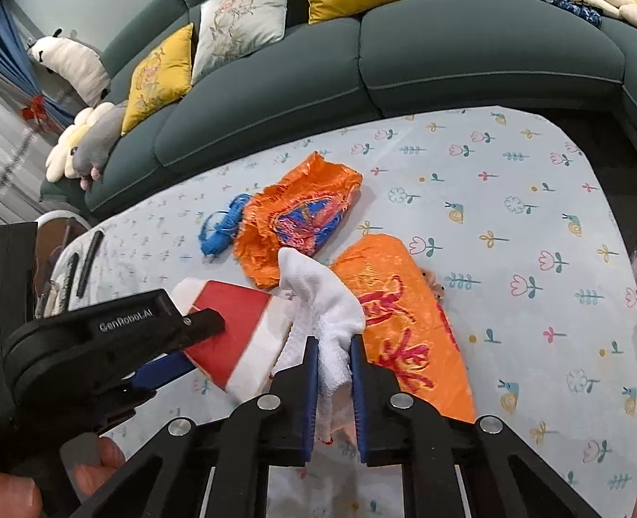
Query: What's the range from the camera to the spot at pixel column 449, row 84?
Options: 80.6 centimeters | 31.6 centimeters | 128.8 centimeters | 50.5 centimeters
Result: 50.5 centimeters
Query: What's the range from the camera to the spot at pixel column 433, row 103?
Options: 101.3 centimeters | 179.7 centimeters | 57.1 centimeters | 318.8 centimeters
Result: 57.1 centimeters
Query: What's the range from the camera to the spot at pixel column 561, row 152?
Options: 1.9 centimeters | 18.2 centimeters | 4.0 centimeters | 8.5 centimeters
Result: 18.2 centimeters
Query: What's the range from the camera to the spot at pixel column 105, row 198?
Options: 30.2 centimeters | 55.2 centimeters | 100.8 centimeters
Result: 100.8 centimeters
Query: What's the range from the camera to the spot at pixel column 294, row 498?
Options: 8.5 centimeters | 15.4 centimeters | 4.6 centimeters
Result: 15.4 centimeters
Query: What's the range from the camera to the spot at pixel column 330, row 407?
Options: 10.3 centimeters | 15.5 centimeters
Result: 10.3 centimeters
